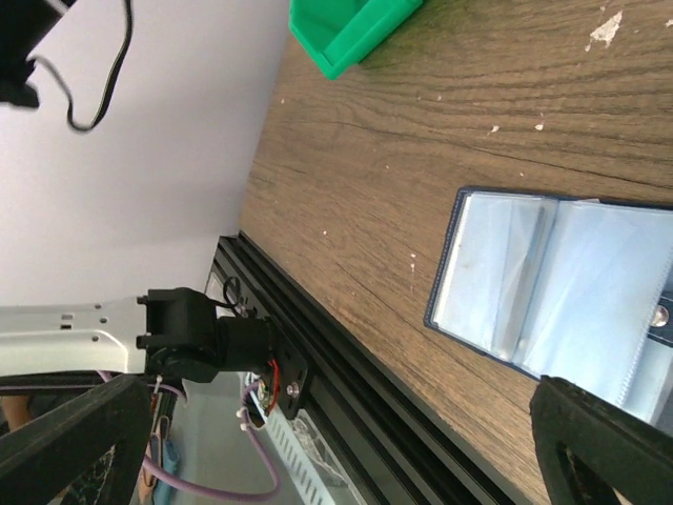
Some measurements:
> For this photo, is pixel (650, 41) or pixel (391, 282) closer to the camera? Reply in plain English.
Pixel (650, 41), I think.
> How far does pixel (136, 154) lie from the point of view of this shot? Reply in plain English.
It's roughly 630 mm from the lens.
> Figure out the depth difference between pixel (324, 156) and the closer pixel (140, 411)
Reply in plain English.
Estimated 380 mm.
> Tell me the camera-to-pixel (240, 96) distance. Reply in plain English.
The depth is 677 mm.
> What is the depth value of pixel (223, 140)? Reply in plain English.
Somewhere near 687 mm.
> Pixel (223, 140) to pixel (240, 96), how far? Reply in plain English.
Approximately 78 mm.
